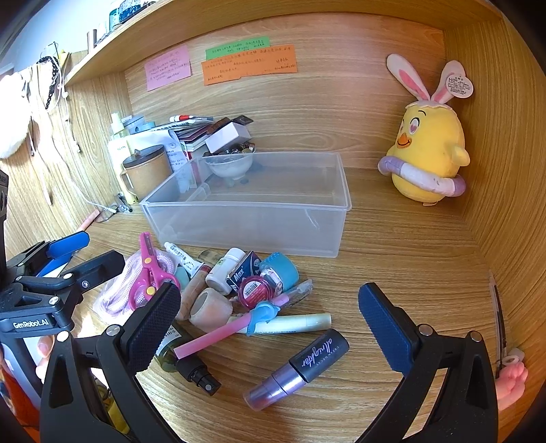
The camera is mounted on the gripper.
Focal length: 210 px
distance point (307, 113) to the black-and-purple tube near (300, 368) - 42.4 cm.
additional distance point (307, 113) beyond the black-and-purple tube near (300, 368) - 25.9 cm.
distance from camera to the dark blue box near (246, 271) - 21.0 cm.
